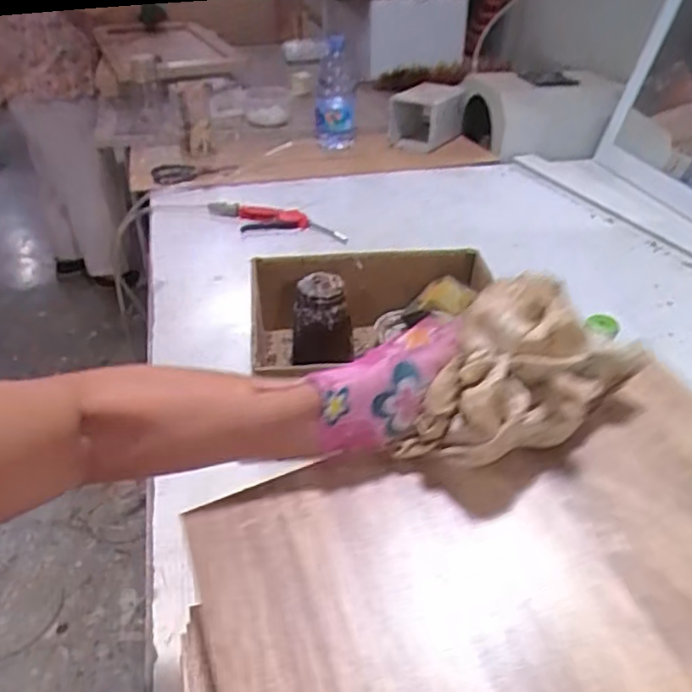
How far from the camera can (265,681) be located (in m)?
0.342

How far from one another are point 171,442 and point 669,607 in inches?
11.70

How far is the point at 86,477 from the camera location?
40.1 centimetres

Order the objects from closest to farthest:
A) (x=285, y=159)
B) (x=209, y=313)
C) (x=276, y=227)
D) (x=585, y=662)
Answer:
(x=585, y=662) < (x=209, y=313) < (x=276, y=227) < (x=285, y=159)

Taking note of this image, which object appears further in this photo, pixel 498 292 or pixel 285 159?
pixel 285 159

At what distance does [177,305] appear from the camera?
42.18 inches

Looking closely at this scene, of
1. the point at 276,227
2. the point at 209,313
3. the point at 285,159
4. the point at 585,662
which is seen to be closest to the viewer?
the point at 585,662

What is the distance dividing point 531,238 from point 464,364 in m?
0.862

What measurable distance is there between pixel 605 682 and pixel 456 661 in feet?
0.239

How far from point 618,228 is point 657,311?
0.914ft

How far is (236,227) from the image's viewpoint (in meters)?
1.232

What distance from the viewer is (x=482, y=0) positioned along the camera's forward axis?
1.858 m

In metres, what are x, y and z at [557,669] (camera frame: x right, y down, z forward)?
(0.107, 0.164, 0.330)

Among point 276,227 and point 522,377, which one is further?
point 276,227

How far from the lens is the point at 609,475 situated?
40.6cm

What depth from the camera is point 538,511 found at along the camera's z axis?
0.394 m

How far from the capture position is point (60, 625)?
1.531 metres

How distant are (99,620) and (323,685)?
55.69 inches

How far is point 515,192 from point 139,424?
1091 mm

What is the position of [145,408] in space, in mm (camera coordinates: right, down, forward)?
(-124, 38, 401)

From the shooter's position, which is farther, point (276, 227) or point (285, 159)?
point (285, 159)

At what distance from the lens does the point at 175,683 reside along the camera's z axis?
543 millimetres

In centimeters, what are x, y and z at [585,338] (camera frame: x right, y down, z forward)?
(14.4, -0.4, 39.2)
